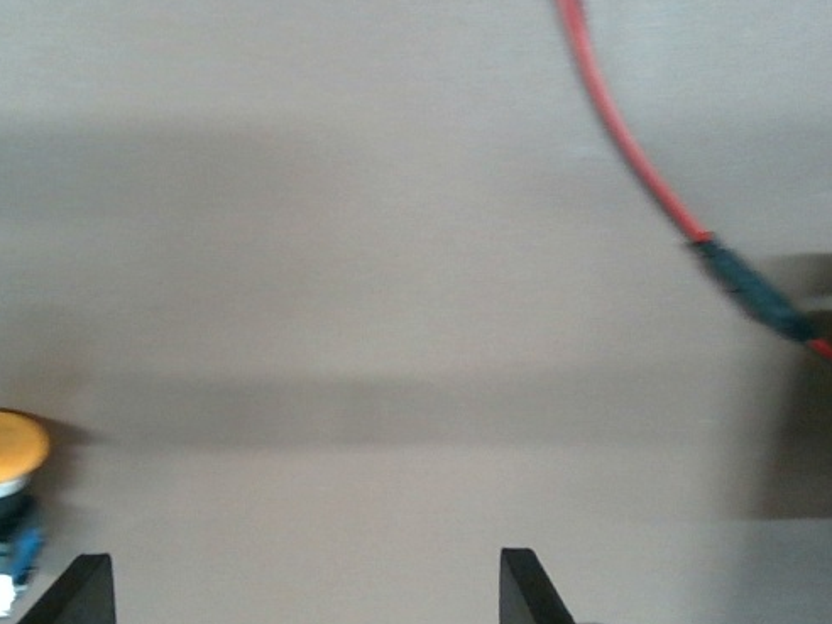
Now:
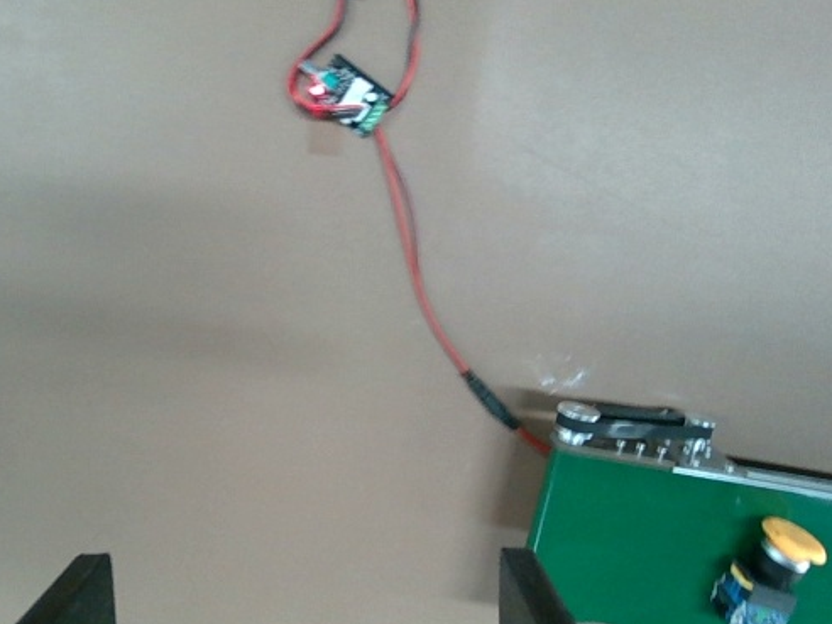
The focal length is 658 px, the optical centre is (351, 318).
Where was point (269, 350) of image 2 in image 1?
[289, 266]
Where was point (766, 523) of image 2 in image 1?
out of view
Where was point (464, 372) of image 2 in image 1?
[698, 240]
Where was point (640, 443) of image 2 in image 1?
out of view
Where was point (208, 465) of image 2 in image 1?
[216, 500]
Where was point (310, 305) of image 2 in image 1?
[357, 153]
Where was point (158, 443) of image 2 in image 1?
[114, 477]
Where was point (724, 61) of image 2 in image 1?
out of view
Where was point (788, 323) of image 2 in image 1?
out of view
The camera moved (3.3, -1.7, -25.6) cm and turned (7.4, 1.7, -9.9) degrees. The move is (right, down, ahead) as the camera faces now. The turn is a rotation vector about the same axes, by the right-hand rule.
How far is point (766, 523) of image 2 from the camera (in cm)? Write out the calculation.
Same point in image 1: out of view, so can't triangulate
Depth ≈ 44.6 cm
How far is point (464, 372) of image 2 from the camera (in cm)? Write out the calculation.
Same point in image 1: (698, 240)
Lens distortion: small
Corrected for the turn = (698, 240) rotated by (-7.4, -1.7, 9.9) degrees = (674, 384)
Disparity in x = 674 − 464 = 210 px
Pixels from centre = 674 − 351 = 323 px
Depth = (focal length × move right − pixels from centre × move ahead) ÷ disparity = (658 × 3.3 − 323 × (-25.6)) ÷ 210 = (2171.4 − (-8268.8)) ÷ 210 = 10440.2 ÷ 210 = 49.7 cm
